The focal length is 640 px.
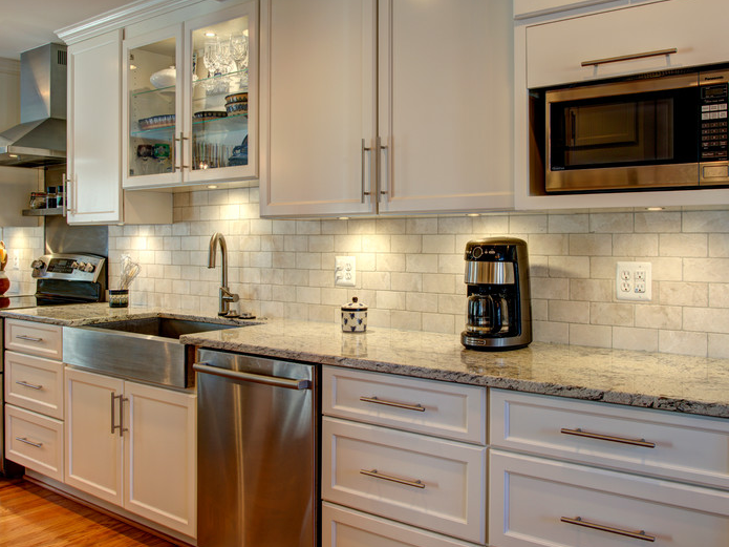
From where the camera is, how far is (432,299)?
8.16ft

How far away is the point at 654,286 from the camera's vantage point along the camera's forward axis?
78.7 inches

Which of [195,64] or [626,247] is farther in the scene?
[195,64]

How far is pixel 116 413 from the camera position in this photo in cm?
272

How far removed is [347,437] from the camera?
1.98m

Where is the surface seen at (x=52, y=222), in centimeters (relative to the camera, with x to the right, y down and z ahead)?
(-208, -35, 430)

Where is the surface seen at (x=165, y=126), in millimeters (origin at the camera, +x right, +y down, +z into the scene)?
(-948, -700, 3040)

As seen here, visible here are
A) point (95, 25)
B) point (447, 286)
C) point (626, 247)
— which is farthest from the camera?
point (95, 25)

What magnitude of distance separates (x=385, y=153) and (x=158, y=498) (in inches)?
63.3

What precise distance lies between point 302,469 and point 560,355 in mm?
886

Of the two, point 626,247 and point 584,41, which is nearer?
point 584,41

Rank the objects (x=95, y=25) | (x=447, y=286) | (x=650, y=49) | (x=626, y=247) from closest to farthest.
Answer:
(x=650, y=49) < (x=626, y=247) < (x=447, y=286) < (x=95, y=25)

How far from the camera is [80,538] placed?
2.74m

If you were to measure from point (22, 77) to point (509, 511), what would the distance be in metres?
3.91

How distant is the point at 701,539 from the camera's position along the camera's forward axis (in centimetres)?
141

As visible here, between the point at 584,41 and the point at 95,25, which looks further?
the point at 95,25

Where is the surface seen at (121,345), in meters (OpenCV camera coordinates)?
(-1.00, 0.30, 2.66)

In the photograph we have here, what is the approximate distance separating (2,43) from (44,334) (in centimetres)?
197

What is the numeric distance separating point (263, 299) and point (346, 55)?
1.26 meters

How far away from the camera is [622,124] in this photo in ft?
5.61

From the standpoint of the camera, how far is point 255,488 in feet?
7.15

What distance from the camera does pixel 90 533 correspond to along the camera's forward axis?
277 cm

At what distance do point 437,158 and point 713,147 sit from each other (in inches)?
33.0
